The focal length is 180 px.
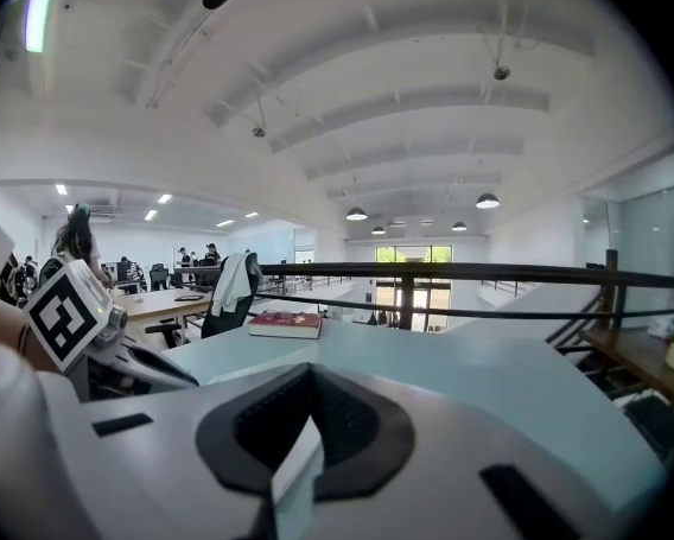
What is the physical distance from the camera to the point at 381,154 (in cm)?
381.8

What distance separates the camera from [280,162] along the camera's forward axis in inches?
144.58

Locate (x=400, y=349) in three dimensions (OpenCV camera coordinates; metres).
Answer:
(0.198, 0.240, 0.511)

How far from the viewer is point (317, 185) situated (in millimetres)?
5003

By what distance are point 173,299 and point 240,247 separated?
14.792ft

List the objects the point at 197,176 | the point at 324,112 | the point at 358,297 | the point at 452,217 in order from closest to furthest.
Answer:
1. the point at 197,176
2. the point at 324,112
3. the point at 452,217
4. the point at 358,297

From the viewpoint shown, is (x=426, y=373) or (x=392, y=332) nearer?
(x=426, y=373)

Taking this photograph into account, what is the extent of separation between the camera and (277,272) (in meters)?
1.128

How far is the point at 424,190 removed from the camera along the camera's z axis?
16.111 ft

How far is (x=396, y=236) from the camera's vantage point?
589.8 cm

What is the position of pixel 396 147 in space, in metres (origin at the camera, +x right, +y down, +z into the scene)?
(1.385, -2.740, 3.595)

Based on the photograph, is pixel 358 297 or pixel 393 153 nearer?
pixel 393 153

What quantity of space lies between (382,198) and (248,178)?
4.039m

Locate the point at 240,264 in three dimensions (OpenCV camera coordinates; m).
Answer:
(-0.577, -0.040, 0.987)

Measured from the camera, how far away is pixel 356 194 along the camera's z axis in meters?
5.166

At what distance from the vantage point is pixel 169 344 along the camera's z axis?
0.803m

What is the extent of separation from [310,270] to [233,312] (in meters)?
0.514

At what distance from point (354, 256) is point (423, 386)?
6380 millimetres

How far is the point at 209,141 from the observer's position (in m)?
2.175

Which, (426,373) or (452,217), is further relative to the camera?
(452,217)

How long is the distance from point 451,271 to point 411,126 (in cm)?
361.6

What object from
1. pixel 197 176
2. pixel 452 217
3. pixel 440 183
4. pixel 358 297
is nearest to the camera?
pixel 197 176

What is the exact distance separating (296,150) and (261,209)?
1.613 meters
